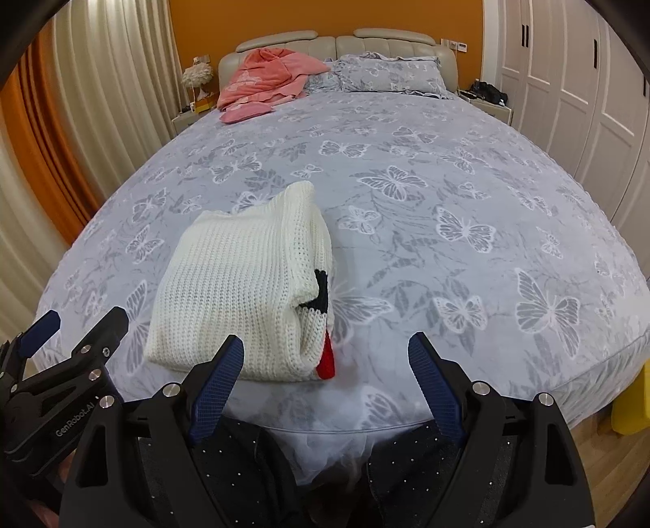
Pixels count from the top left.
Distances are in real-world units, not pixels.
As the crow flies, the spot at (532, 311) to the spot at (362, 216) is 30.7 cm.
Of the spot at (292, 209) and the spot at (362, 216), the one with the larger depth is the spot at (362, 216).
distance from the spot at (160, 255) to the spot at (438, 82) is roughly 167.6 cm
